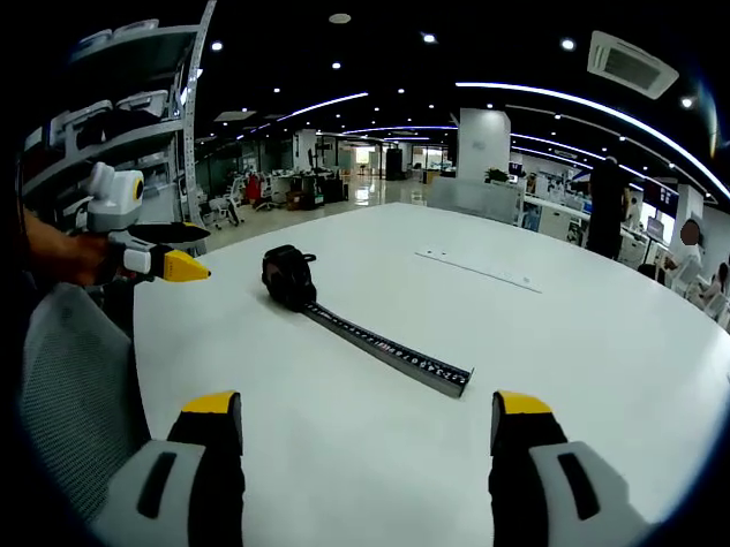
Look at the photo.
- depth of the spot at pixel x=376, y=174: 541.1 cm
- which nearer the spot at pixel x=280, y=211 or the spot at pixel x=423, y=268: The spot at pixel x=423, y=268
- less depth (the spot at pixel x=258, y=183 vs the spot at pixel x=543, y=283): The spot at pixel x=543, y=283
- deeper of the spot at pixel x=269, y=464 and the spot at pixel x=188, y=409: The spot at pixel x=269, y=464
